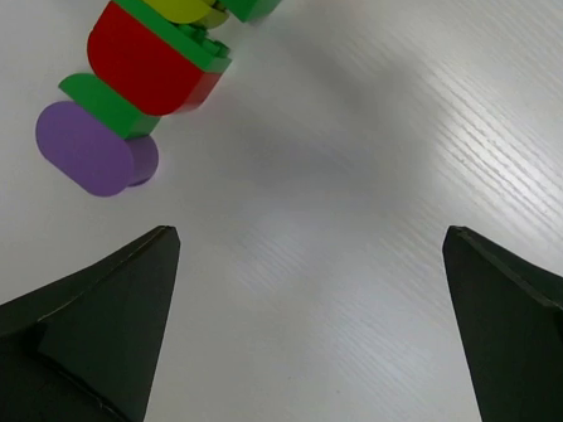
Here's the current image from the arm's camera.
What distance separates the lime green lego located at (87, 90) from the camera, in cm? 26.8 centimetres
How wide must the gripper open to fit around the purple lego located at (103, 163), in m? 0.037 metres
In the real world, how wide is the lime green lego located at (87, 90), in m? 0.018 metres
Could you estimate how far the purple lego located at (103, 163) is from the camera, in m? 0.273 metres
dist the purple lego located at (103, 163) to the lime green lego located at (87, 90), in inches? 1.6 inches
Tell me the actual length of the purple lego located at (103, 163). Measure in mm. 67 millimetres
